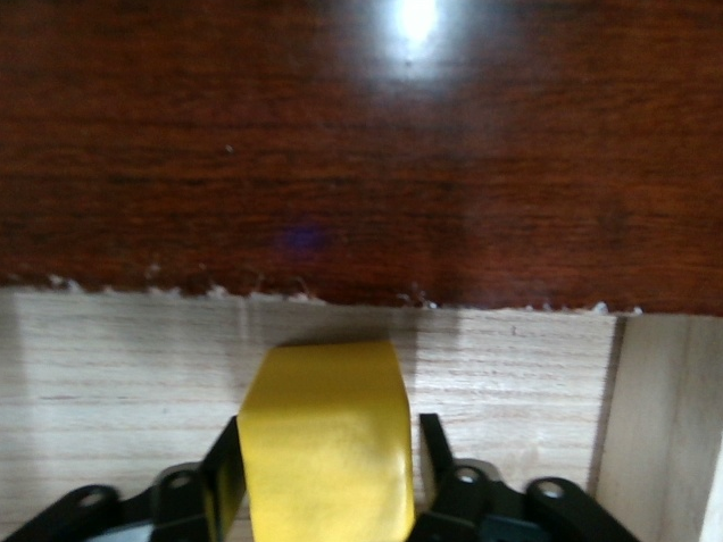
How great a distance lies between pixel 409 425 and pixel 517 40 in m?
0.099

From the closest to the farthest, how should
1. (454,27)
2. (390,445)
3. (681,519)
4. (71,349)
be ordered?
(454,27) < (390,445) < (681,519) < (71,349)

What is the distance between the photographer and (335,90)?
3.18 inches

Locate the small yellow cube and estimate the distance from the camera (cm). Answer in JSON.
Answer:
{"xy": [329, 435], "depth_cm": 12.1}

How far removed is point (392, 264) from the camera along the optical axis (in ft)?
0.278

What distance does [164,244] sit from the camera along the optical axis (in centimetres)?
8.2

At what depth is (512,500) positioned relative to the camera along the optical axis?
10.9 cm

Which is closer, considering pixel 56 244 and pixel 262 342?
pixel 56 244

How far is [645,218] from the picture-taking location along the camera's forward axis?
0.286ft

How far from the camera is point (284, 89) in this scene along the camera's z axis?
80 millimetres

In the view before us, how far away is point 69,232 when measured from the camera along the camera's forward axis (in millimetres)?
81

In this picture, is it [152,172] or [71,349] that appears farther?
[71,349]

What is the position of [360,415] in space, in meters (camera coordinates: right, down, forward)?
(0.000, 0.040, 0.122)

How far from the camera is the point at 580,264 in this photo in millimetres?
87

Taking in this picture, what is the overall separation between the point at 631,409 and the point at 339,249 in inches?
5.78

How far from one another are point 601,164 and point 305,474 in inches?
4.15

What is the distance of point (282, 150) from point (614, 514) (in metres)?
0.192

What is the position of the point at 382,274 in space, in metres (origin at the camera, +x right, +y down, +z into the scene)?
(0.004, 0.001, 0.085)
